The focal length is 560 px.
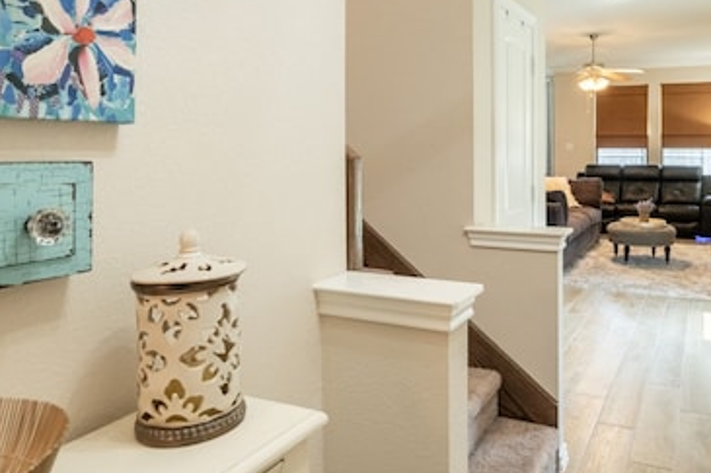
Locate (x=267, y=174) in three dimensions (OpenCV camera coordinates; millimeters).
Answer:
(-184, -144, 1269)

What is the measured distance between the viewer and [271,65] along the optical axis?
48.9 inches

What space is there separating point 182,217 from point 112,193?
0.14 metres

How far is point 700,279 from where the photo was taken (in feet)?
17.4

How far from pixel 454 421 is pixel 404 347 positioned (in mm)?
205

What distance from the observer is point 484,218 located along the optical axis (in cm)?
265

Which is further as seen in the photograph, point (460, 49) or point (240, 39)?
point (460, 49)

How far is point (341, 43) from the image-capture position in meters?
1.45

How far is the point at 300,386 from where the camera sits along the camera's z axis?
1.43 m

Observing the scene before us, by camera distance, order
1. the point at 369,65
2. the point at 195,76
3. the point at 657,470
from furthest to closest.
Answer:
1. the point at 369,65
2. the point at 657,470
3. the point at 195,76

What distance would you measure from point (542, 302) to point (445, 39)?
129 cm

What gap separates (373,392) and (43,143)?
0.90 meters

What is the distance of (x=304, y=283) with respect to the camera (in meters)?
1.40

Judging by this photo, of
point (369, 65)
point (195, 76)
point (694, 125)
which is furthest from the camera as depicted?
point (694, 125)

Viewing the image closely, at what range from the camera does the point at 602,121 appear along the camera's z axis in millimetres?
9065

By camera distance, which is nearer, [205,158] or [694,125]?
[205,158]

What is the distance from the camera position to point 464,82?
2.50m

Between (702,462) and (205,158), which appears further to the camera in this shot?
(702,462)

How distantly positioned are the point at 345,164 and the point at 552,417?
5.11 ft

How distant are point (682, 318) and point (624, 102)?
5.82 metres

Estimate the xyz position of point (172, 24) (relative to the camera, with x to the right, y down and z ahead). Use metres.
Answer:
(-0.33, -0.39, 1.05)

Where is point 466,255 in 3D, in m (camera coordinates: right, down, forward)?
(0.53, 0.08, 2.58)

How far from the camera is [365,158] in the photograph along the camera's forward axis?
2843mm
